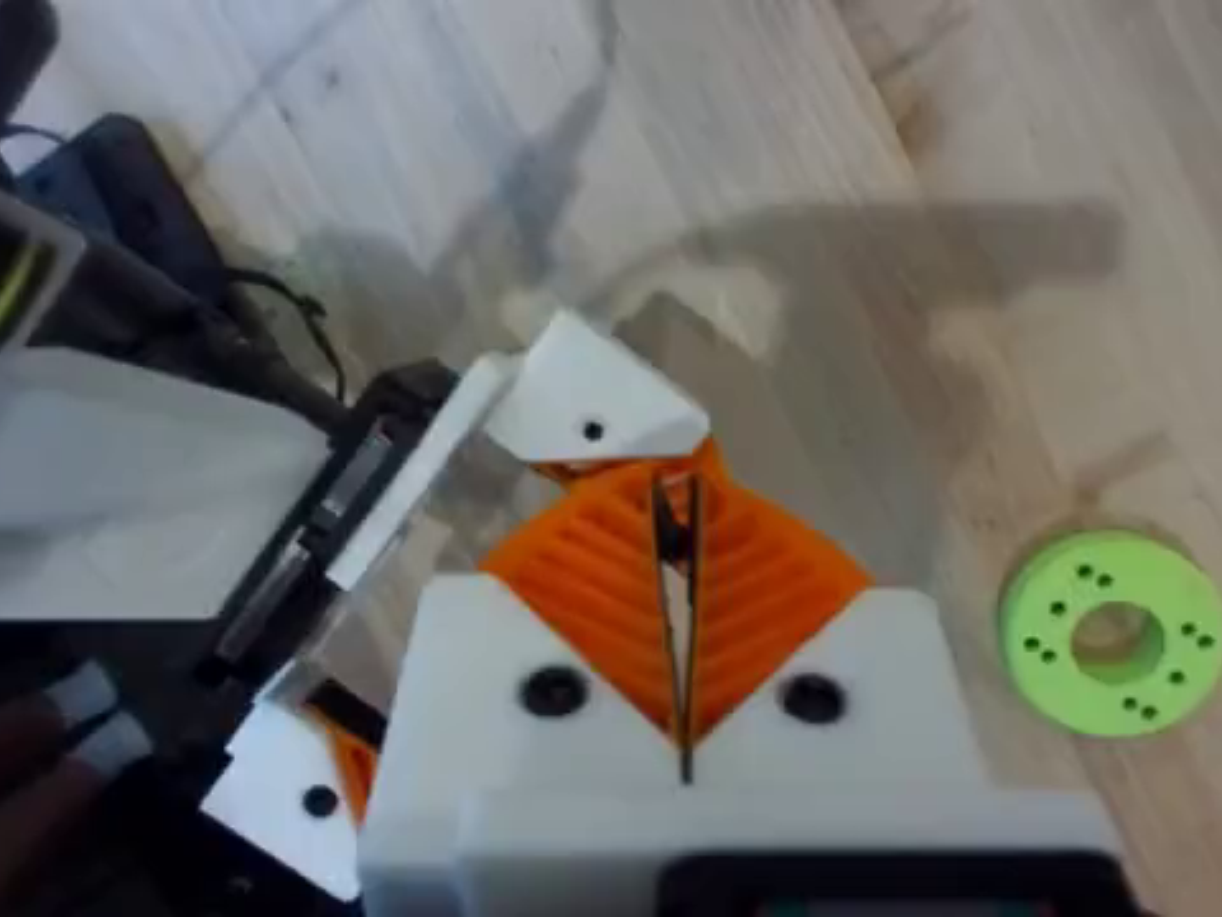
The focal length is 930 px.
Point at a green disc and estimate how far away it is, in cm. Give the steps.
Location: (1123, 691)
Edge pixels: (1115, 531), (1115, 734)
Size in the image = 734 - 531 = 203 px
True size ~ 9.0 cm
Distance = focal length * true size / size in the image = 930 * 9.0 / 203 = 41.2 cm
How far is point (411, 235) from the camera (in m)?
0.414
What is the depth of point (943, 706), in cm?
13.5
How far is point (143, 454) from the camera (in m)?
0.199
